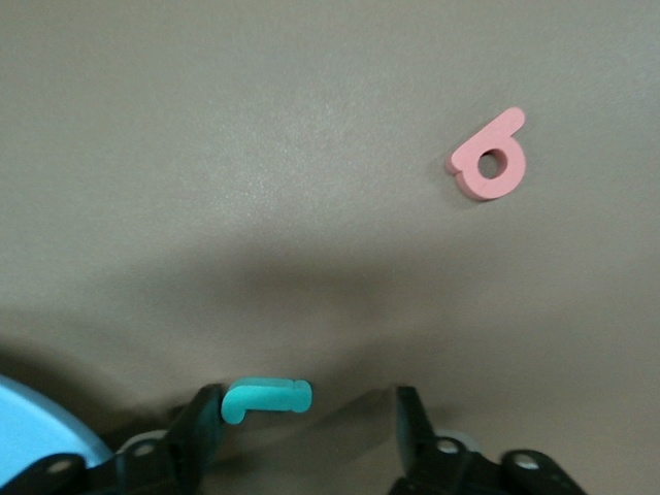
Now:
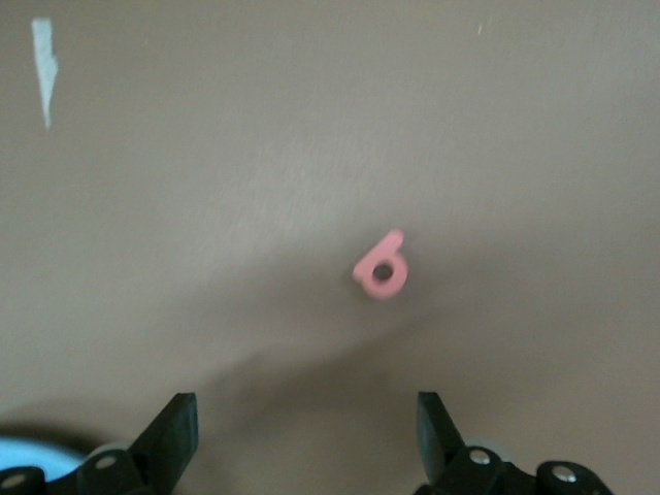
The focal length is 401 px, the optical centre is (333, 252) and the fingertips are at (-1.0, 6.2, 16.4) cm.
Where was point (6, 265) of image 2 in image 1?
out of view
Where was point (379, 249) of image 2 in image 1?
[489, 133]
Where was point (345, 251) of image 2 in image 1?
[441, 133]
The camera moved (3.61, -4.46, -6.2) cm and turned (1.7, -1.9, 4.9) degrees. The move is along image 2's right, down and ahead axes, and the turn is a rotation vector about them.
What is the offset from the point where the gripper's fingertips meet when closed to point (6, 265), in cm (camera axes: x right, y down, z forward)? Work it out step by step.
Match in image 1: out of view, so can't triangulate
Depth ≈ 20.9 cm
Right of the camera ≈ -17.2 cm
Down from the camera ≈ 0.7 cm
Offset = (right, down, depth) - fingertips = (-17.2, 0.7, 20.9) - (-1.0, 6.2, 16.4) = (-16.2, -5.5, 4.5) cm
Between the fingers? no
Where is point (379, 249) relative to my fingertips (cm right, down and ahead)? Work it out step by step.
Match in image 1: (489, 133)
Lens distortion: small
With the camera's turn undone = (489, 133) rotated by (-1.7, 1.9, -4.9) degrees = (493, 131)
Shift in y = 131 - 249 = -118 px
Pixels from centre = 131 - 252 = -121 px
Depth = (focal length * move down - pixels from centre * move ahead) / shift = (401 * (-4.46) - (-121) * (-6.2)) / (-118) = (-1788.46 - 750.2) / (-118) = -2538.66 / (-118) = 21.5 cm
Right of the camera = (x - centre x) * depth / focal length = (379 - 333) * 21.5 / 401 = 2.5 cm
Down from the camera = (y - centre y) * depth / focal length = (249 - 252) * 21.5 / 401 = -0.2 cm
Offset = (right, down, depth) - fingertips = (2.5, -0.2, 21.5) - (-1.0, 6.2, 16.4) = (3.5, -6.4, 5.1) cm
Between the fingers? no
